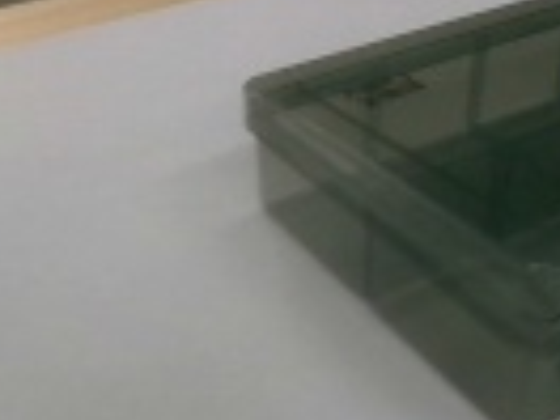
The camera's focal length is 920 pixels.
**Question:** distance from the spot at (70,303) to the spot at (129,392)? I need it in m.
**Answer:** My estimate is 0.043 meters.

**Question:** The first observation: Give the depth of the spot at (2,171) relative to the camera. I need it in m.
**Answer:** Around 0.342 meters.

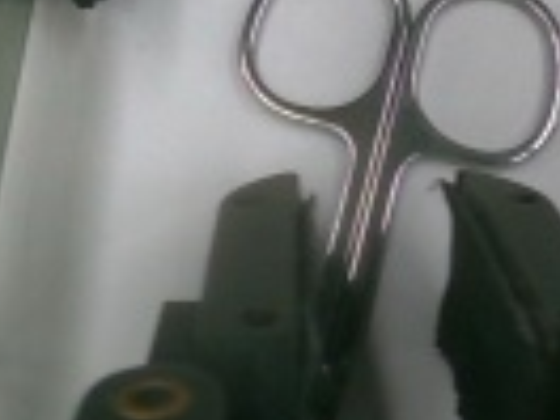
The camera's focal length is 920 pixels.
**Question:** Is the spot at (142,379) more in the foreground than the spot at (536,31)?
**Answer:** Yes

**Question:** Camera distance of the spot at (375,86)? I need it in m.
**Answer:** Estimated at 0.120 meters.

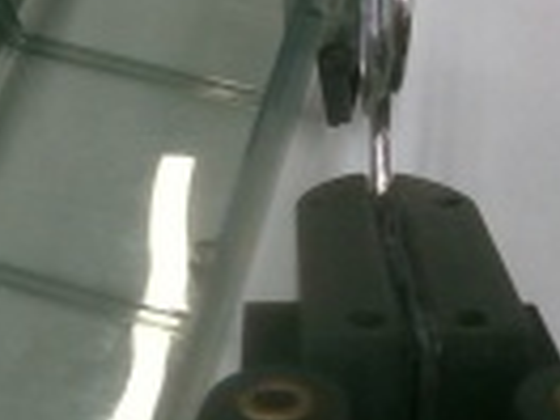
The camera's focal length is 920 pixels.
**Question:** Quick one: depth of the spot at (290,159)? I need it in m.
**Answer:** 0.183 meters from the camera.

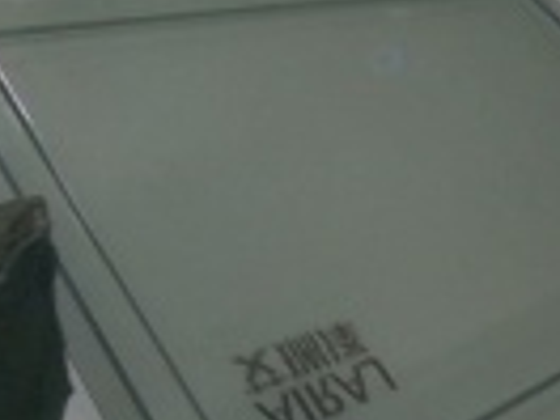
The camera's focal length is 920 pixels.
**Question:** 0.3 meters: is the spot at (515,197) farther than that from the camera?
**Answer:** No

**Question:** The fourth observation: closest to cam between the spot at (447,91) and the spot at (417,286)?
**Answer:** That's the spot at (417,286).

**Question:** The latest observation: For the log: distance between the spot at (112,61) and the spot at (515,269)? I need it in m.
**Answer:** Roughly 0.100 meters in a straight line.

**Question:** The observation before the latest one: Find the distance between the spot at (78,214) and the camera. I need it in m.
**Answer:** Approximately 0.178 meters.

